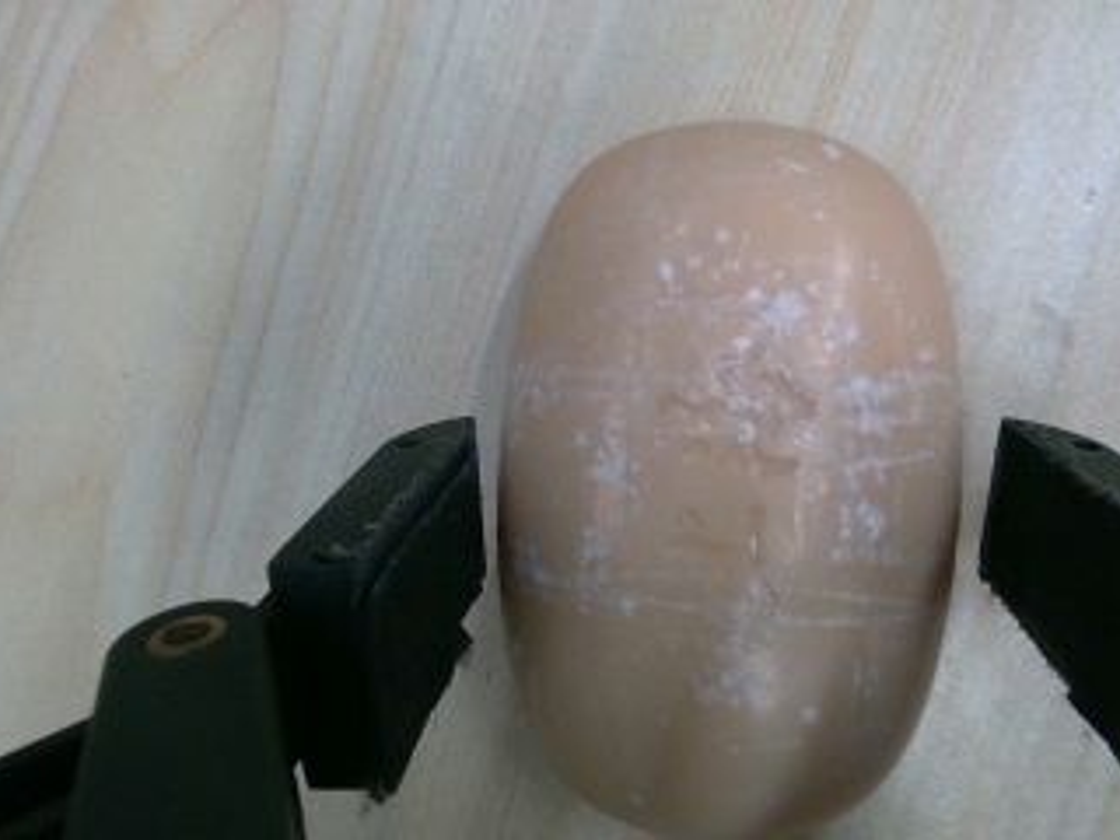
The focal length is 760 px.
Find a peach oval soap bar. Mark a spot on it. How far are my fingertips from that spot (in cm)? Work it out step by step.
Where the fingertips would meet: pixel (733, 470), depth ≈ 11.4 cm
Peach oval soap bar: pixel (733, 474), depth ≈ 7.4 cm
Forward = object depth - fingertip depth = 7.4 - 11.4 = -4.0 cm
Right of the fingertips ≈ -0.3 cm
Down from the fingertips ≈ -0.2 cm
Distance = √(forward² + right² + down²) = √((-4.0)² + (-0.3)² + (-0.2)²) = 4.0 cm
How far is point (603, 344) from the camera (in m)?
0.076
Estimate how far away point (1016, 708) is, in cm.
11.3
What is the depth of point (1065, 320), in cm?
11.3
